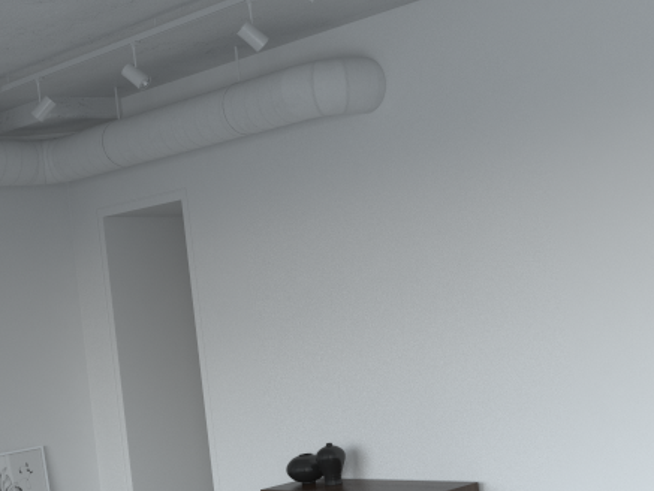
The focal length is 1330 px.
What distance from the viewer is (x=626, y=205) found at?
6278 millimetres

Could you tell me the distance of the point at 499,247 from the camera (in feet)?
22.5

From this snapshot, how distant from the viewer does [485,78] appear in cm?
687

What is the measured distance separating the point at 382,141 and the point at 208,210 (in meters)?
1.64

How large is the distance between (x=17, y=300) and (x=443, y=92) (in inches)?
153

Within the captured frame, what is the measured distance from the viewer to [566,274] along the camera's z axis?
656 centimetres

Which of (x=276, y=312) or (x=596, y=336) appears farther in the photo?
(x=276, y=312)

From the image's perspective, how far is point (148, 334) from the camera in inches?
382

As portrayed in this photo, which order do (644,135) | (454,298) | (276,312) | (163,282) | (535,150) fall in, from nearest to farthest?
(644,135) < (535,150) < (454,298) < (276,312) < (163,282)

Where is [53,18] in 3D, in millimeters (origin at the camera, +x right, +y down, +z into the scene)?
(-1365, -1132, 6708)

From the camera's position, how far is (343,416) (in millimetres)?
7813

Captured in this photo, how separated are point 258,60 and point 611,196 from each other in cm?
273

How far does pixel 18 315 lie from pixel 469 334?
149 inches

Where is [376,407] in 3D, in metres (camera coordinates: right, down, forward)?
(0.29, 0.93, 7.61)

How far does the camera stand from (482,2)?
6.86m

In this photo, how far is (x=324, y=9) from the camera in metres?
7.17

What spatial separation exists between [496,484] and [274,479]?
182 centimetres

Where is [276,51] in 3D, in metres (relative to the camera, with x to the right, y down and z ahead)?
(-0.31, -1.17, 8.07)

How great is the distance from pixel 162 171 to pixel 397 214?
2.21 meters

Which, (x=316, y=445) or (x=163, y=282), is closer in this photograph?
(x=316, y=445)

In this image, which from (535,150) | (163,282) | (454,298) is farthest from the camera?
(163,282)

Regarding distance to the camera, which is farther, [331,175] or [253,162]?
[253,162]

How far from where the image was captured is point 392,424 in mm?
7516
